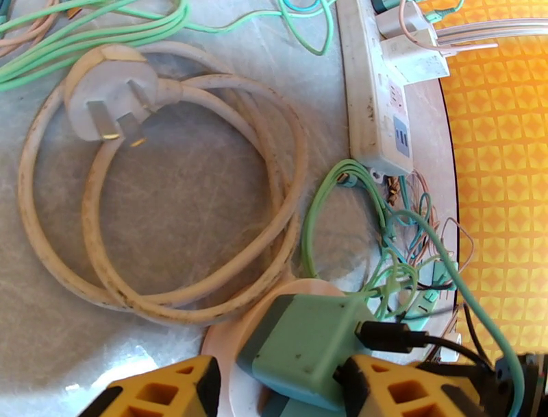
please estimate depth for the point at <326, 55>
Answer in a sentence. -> The depth at the point at <326, 55> is 21.1 centimeters.
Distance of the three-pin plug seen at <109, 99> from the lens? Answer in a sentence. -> Seen from the camera, the three-pin plug seen at <109, 99> lies at a depth of 7.7 centimeters.
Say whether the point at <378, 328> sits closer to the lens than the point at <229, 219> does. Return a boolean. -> true
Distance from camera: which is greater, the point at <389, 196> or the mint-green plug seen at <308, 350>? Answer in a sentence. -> Of the point at <389, 196> and the mint-green plug seen at <308, 350>, the more distant from the viewpoint is the point at <389, 196>.
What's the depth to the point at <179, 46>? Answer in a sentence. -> From where the picture was taken, the point at <179, 46> is about 11.7 centimeters away.
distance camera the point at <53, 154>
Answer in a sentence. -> The camera is separated from the point at <53, 154> by 8.5 centimeters.
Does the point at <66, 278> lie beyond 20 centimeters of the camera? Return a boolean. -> false
